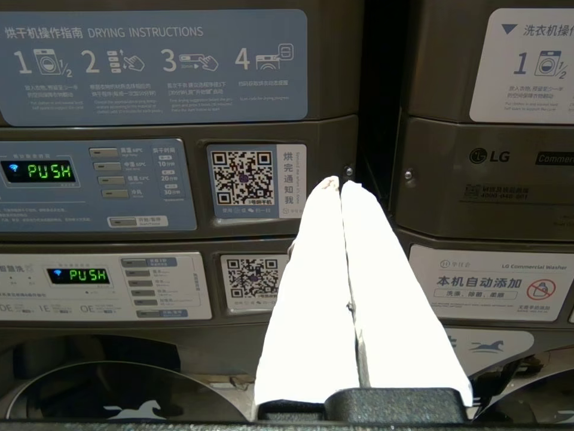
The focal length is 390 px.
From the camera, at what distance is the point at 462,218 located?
419 mm

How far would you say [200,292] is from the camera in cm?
48.7

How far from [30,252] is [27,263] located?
0.02 meters

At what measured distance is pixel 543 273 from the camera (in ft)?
1.45

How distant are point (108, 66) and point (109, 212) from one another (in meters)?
0.15

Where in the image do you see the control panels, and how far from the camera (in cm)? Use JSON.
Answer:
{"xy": [58, 185], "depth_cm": 41.5}

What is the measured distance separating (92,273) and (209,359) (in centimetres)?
20.4

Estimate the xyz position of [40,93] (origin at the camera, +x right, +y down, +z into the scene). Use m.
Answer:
(-0.226, -0.111, 0.368)

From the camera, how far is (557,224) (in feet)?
1.34

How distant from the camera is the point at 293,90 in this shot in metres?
0.37

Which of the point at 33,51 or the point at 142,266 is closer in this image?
the point at 33,51

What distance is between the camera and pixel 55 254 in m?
0.47

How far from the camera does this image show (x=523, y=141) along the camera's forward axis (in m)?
0.37

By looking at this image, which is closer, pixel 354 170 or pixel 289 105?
pixel 289 105

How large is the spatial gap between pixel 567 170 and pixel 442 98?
0.15 metres

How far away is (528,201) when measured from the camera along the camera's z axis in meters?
0.40

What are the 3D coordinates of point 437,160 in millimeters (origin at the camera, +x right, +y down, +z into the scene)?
(155, -57, 397)

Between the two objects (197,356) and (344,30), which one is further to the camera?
(197,356)
